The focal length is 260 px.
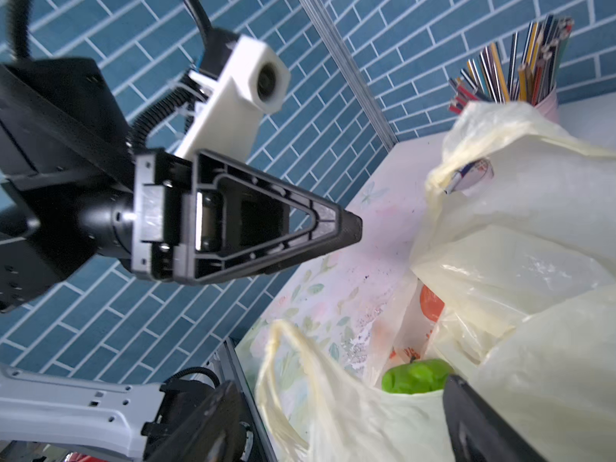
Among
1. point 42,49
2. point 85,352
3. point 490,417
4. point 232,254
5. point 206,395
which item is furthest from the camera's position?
point 85,352

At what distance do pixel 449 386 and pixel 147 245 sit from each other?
14.3 cm

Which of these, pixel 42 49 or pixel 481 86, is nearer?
pixel 481 86

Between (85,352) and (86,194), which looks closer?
(86,194)

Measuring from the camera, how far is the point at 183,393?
13.66 inches

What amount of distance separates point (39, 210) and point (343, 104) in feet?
2.42

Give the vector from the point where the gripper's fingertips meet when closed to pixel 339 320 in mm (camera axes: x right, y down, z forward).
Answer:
(49, 96, 364)

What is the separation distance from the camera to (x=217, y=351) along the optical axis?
679 mm

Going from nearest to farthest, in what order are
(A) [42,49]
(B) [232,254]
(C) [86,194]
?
(B) [232,254] → (C) [86,194] → (A) [42,49]

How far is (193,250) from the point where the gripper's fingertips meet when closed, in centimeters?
9.0

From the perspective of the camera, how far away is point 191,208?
0.14m

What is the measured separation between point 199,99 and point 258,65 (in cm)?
5.0

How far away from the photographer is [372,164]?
83.7 cm

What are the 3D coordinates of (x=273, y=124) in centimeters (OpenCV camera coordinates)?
(-8.4, -25.5, 69.6)

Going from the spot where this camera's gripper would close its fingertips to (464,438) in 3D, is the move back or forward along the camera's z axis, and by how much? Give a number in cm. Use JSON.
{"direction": "back", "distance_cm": 2.3}

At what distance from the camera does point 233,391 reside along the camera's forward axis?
92 millimetres

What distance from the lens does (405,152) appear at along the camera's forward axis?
2.320ft

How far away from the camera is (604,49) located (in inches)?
14.33

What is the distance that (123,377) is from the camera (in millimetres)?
619

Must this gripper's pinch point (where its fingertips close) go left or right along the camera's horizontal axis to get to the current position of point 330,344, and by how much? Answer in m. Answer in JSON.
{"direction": "right", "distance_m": 0.031}

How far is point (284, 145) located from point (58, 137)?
588mm

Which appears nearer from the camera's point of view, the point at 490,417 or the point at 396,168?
the point at 490,417

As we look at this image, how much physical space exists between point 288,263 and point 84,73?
5.86 inches

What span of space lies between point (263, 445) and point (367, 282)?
28.7 cm

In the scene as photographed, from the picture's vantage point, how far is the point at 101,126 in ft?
0.54

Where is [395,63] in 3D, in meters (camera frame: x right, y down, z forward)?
(0.223, -0.393, 0.645)

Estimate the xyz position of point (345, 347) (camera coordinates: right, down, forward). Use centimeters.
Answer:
(6.3, 17.5, 40.4)
